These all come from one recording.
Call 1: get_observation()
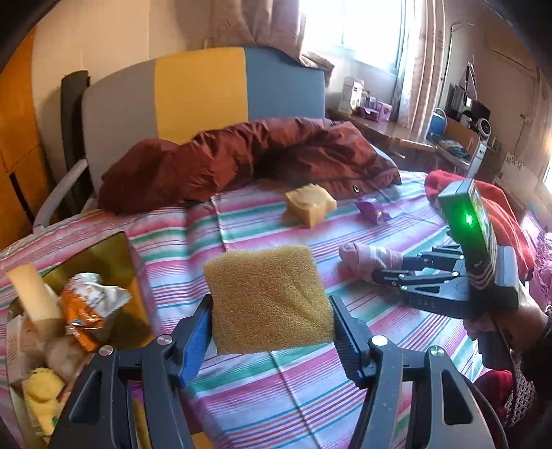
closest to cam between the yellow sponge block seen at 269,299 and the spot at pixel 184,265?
The yellow sponge block seen at 269,299
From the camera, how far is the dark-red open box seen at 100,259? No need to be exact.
About 223 mm
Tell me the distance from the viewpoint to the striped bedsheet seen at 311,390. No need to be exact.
About 163 mm
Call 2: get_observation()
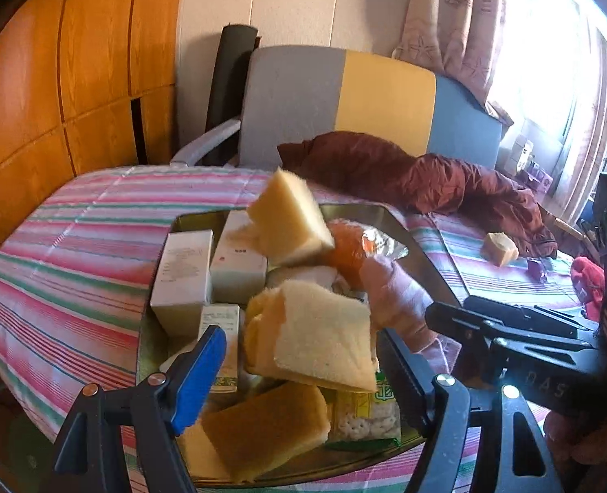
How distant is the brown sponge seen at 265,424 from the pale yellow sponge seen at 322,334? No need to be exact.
About 68 mm
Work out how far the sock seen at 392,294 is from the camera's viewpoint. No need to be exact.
About 175 mm
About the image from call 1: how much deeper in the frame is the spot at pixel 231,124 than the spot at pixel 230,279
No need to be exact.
About 668 mm
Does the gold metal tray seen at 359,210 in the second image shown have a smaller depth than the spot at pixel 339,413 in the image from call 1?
No
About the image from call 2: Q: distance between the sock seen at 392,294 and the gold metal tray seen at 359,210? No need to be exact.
About 180 mm
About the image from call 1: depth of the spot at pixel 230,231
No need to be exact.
About 308 mm
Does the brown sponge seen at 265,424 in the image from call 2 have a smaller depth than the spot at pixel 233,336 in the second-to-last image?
No
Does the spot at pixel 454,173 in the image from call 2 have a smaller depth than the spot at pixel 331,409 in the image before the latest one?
No
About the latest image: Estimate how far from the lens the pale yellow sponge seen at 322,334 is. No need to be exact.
About 129 mm
